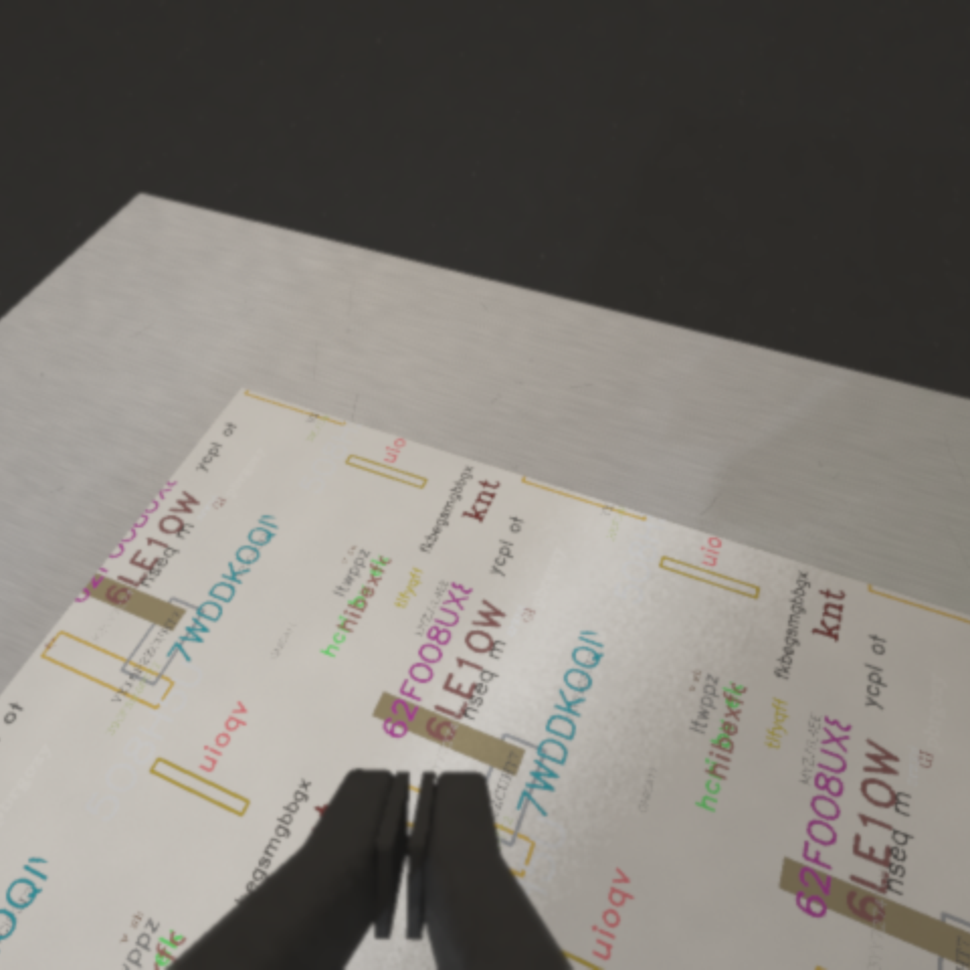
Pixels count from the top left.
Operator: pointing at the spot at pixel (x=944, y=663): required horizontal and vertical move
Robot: Right by 14.5 cm, up by 0.0 cm.
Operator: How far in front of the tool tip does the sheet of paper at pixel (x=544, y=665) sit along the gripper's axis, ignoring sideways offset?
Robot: 9.2 cm.
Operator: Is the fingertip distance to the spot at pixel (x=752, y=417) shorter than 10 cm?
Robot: Nope.
